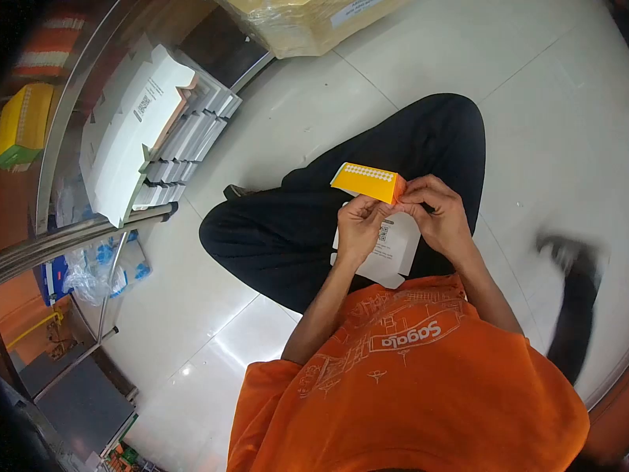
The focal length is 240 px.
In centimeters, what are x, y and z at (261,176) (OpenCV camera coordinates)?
(-13.5, -14.9, 58.9)

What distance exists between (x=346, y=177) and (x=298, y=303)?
28.6cm

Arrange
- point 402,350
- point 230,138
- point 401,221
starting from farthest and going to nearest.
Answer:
1. point 230,138
2. point 401,221
3. point 402,350

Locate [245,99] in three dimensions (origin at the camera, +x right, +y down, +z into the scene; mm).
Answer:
(-220, -411, 627)

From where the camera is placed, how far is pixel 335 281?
357 mm

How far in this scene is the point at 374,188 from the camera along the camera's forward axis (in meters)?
0.33

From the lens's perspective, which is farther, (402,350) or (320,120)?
(320,120)

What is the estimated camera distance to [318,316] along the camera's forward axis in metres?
0.36

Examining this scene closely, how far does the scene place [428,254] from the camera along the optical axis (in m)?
0.38

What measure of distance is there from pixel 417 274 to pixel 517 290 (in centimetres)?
48.0

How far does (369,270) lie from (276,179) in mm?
306

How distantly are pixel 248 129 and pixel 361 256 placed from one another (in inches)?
19.40

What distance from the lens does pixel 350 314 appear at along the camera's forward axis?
42.3cm

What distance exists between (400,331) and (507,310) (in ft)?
0.63

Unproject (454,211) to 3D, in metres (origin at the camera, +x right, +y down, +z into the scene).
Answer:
(0.171, -0.031, 0.260)

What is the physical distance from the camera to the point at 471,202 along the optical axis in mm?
386

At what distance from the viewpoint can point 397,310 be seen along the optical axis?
30.6cm

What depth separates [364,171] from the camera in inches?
13.76

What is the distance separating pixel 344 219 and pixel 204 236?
287 millimetres

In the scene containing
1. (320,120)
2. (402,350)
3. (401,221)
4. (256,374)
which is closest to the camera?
(402,350)

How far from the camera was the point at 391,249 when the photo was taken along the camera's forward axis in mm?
424

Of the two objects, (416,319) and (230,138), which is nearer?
(416,319)
